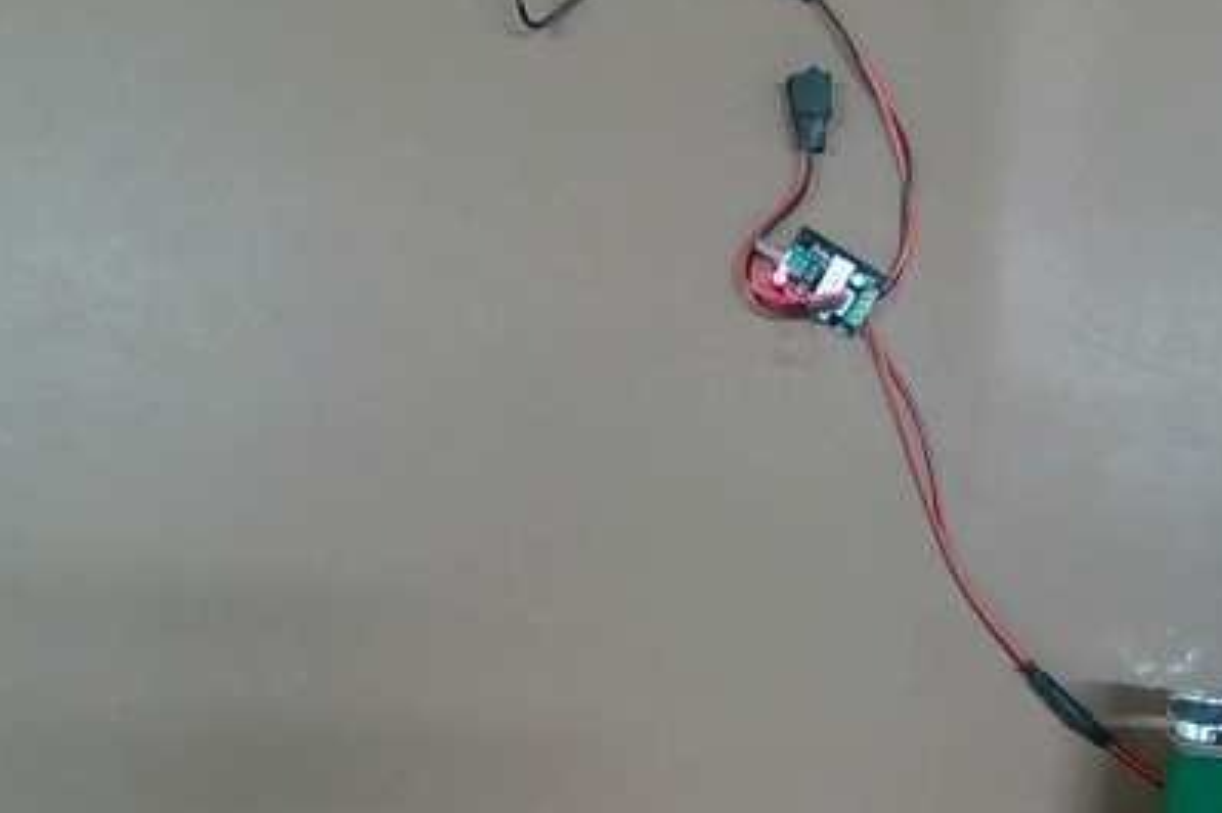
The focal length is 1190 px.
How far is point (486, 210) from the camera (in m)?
0.581
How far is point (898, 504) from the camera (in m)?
0.597
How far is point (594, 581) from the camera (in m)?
0.597
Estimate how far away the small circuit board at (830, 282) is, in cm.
57.7
